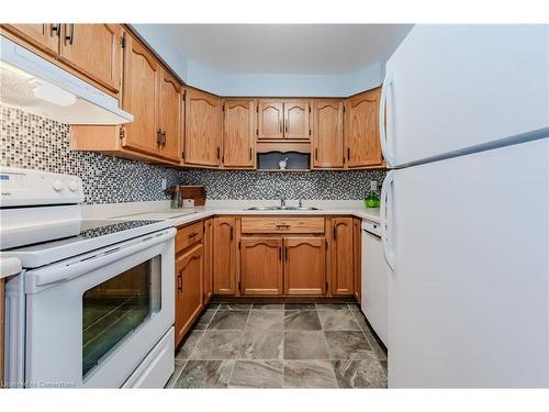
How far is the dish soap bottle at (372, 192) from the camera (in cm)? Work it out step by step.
Edge pixels: (372, 180), (371, 208)
Physical span ≈ 29.9 cm
Span in the image = √((372 − 371)² + (208 − 180)²) = 28 px
Focal length ≈ 270 px
Distance from the camera = focal length × physical span / span in the image = 270 × 29.9 / 28 = 288.3 cm
